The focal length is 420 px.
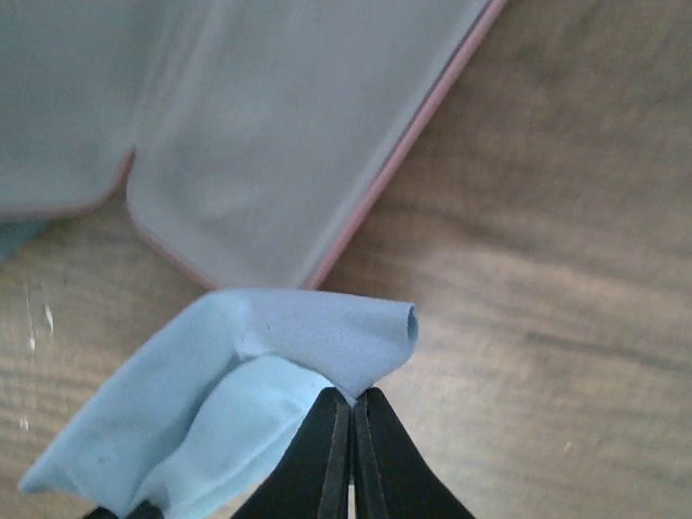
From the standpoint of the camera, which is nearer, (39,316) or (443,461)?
(443,461)

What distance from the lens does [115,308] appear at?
169 mm

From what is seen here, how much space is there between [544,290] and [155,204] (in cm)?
13.4

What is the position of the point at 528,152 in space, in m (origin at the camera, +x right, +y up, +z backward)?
(0.052, 0.030, -0.118)

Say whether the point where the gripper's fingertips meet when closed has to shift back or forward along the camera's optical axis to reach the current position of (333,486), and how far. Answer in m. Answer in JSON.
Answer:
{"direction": "back", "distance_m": 0.035}

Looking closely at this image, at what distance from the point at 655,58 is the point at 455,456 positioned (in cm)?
13.4

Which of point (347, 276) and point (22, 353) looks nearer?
point (347, 276)

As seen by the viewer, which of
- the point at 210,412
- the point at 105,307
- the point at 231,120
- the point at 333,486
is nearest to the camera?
the point at 333,486

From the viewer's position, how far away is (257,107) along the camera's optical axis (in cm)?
13.3

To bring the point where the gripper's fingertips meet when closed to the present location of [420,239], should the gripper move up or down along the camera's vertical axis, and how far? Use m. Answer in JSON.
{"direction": "up", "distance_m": 0.041}

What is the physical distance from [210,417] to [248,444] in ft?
0.041

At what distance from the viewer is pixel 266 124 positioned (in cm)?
13.4

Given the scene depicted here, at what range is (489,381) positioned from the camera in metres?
0.139

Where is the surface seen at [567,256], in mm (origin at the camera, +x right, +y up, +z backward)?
(65, 1, -123)

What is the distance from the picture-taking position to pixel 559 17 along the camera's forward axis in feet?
0.353

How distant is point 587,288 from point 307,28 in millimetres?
112

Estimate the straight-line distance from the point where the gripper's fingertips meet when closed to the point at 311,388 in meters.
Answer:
0.013

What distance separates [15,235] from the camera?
16.8 centimetres

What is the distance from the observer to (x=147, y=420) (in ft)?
0.377

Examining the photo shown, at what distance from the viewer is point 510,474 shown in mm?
146

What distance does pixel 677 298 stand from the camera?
0.389 feet

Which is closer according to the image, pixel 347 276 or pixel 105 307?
pixel 347 276

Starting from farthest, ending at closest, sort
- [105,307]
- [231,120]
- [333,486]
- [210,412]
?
[105,307], [231,120], [210,412], [333,486]

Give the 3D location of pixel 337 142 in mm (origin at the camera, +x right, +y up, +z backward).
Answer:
(-2, 36, -130)

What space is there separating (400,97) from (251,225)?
64 millimetres

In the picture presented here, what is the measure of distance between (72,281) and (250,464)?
11.0 cm

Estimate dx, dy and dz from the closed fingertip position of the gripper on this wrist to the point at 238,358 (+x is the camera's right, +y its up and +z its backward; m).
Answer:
(-0.029, 0.009, -0.014)
